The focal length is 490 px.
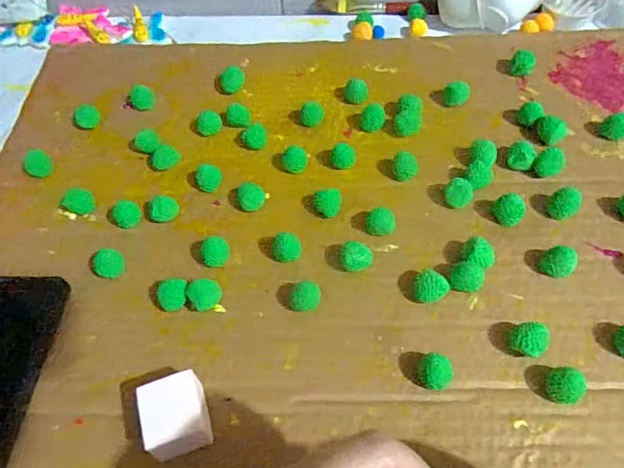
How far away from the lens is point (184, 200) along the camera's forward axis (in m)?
0.367

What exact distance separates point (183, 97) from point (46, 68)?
143 millimetres

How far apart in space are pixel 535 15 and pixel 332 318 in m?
0.372

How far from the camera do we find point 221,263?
32.8 cm

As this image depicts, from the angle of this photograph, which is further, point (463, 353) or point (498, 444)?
point (463, 353)

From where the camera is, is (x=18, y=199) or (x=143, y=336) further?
(x=18, y=199)

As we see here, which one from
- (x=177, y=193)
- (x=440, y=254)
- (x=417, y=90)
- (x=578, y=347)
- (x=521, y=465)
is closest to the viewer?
(x=521, y=465)

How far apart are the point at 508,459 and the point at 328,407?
0.097 metres

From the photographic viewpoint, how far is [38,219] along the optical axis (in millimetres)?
363

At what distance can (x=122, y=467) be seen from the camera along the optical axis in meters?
0.258

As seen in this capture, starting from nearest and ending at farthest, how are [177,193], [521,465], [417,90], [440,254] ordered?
1. [521,465]
2. [440,254]
3. [177,193]
4. [417,90]

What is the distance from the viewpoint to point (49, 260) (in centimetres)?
33.6

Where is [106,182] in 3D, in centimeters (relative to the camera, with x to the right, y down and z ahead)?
(-15.8, -4.0, 37.6)

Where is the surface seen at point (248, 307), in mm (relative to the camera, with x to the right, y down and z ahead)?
(-41, 47, 312)

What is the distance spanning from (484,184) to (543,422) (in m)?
0.163

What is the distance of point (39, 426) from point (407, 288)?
22.9 centimetres

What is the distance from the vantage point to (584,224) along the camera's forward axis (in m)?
0.335

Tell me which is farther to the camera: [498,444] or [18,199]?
[18,199]

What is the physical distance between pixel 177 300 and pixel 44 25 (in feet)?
1.239

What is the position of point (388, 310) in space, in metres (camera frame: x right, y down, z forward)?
(0.047, 0.048, 0.306)

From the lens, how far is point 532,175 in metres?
0.359

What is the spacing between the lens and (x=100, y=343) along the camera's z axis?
300 mm

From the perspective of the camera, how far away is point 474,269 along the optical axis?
0.306 m
